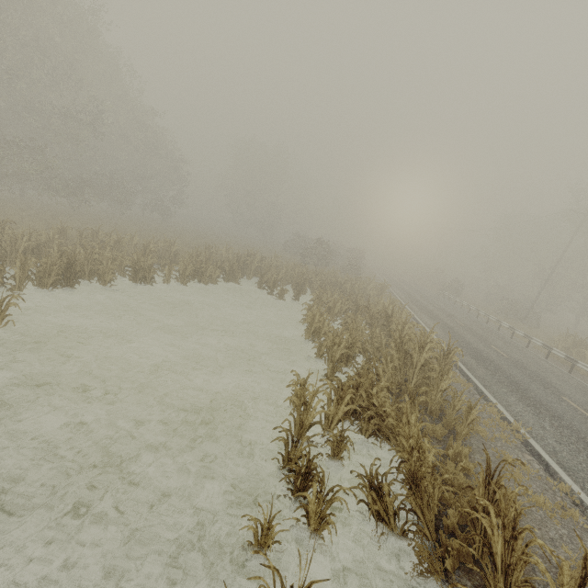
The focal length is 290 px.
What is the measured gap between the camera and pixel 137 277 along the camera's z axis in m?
13.9

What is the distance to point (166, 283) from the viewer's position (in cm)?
1511

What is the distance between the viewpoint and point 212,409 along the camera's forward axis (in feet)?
24.6

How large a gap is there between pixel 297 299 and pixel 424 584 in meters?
14.7

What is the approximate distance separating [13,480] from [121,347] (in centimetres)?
492

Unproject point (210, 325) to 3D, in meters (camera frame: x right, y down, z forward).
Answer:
(-3.59, 1.37, 12.70)

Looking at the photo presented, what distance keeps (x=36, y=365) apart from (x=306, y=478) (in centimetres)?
724

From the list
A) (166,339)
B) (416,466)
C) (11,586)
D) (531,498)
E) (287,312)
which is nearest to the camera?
(11,586)

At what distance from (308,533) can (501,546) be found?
2.59 metres

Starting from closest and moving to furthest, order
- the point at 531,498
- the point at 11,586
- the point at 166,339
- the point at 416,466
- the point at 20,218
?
the point at 11,586
the point at 416,466
the point at 531,498
the point at 166,339
the point at 20,218

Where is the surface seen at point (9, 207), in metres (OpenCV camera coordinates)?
(-20.79, -6.35, 21.50)

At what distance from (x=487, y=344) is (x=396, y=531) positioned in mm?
15979

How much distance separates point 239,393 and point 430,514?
5274 millimetres

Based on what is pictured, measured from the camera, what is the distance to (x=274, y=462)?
6.32 metres

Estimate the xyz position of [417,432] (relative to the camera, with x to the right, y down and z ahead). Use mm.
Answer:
(2215, 2478, 5270)

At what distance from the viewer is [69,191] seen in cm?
2433

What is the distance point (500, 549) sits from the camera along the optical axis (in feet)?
11.4

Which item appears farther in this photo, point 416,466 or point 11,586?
point 416,466

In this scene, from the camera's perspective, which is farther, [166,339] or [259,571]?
[166,339]

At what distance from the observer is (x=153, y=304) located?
13.3 m

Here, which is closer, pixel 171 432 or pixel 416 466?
pixel 416 466
